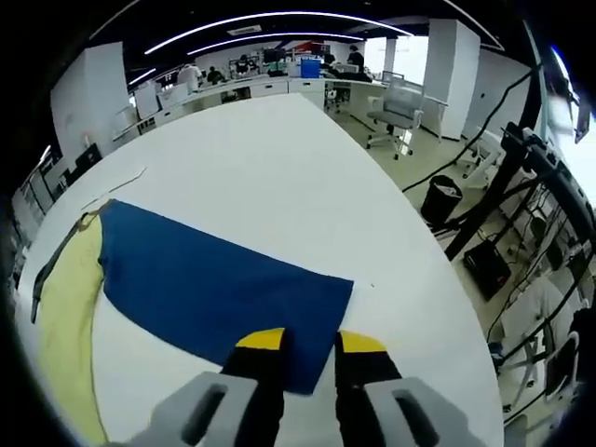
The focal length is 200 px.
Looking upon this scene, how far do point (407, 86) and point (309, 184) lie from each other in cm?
251.4

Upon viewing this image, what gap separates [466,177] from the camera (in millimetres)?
1772

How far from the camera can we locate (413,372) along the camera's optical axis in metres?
0.11

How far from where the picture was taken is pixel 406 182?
5.212 ft

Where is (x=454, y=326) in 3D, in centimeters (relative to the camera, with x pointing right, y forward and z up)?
(13.0, 12.5, -7.6)

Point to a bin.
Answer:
(440, 197)

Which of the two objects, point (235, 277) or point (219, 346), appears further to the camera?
point (235, 277)

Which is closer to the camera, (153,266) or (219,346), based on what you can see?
(219,346)

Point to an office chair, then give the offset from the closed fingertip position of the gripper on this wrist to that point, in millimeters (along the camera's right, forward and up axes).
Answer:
(396, 107), offset (1016, 1604, 1606)

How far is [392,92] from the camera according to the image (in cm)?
170.2

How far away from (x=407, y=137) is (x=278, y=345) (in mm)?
2971

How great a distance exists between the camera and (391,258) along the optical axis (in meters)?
0.17

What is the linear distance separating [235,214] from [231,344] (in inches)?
5.58

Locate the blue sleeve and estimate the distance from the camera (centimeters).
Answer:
(214, 279), 15.7 centimeters

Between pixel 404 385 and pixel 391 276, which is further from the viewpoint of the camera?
pixel 391 276

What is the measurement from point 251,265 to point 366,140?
2.45 m

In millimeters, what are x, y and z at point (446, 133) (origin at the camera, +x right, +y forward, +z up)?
(2733, 2729, 2113)

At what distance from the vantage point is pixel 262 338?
0.10m

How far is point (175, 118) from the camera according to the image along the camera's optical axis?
147.3cm

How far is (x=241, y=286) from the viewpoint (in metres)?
0.15
